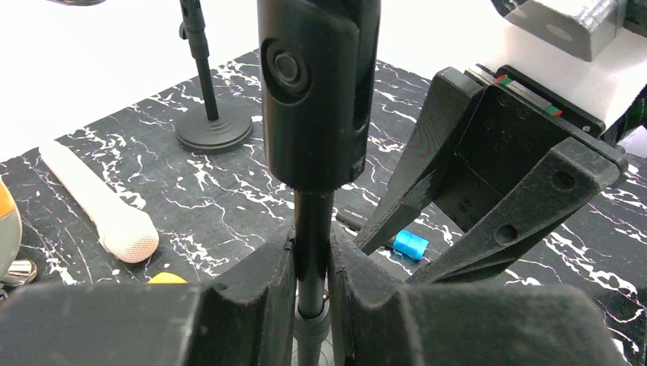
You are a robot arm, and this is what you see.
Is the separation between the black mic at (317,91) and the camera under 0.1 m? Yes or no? Yes
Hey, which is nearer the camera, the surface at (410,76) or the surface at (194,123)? The surface at (194,123)
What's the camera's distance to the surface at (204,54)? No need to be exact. 0.40 m
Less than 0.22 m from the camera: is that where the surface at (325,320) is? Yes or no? Yes
